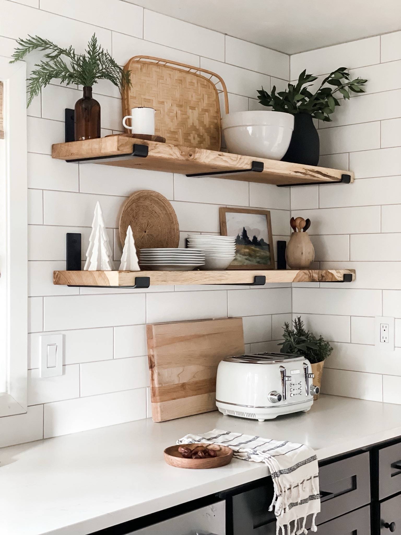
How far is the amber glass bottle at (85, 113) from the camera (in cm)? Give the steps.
Endpoints: (87, 86), (86, 139)
Physical size ≈ 15.6 cm
Size in pixels = √((87 - 86)² + (139 - 86)²) = 53 px
Focal length ≈ 630 px
Depth = focal length · physical size / size in pixels = 630 · 15.6 / 53 = 185.4 cm
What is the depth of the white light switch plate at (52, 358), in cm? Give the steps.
Endpoints: (51, 334), (51, 377)
Physical size ≈ 12.6 cm
Size in pixels = 377 - 334 = 43 px
Depth = focal length · physical size / size in pixels = 630 · 12.6 / 43 = 184.6 cm
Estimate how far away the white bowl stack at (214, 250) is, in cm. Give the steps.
Endpoints: (187, 245), (235, 245)
Physical size ≈ 15.9 cm
Size in pixels = 235 - 187 = 48 px
Depth = focal length · physical size / size in pixels = 630 · 15.9 / 48 = 208.7 cm
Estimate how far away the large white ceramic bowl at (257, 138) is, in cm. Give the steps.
Endpoints: (222, 129), (293, 129)
Physical size ≈ 24.6 cm
Size in pixels = 293 - 222 = 71 px
Depth = focal length · physical size / size in pixels = 630 · 24.6 / 71 = 218.3 cm
